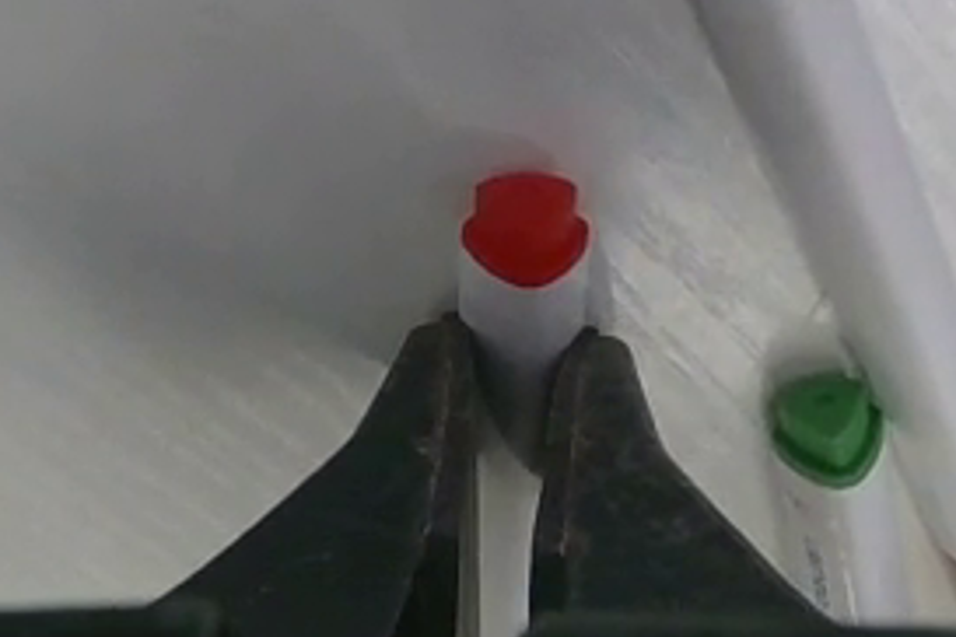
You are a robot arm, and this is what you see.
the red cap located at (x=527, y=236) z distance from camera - 13.3 centimetres
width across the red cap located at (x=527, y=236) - 1.2 centimetres
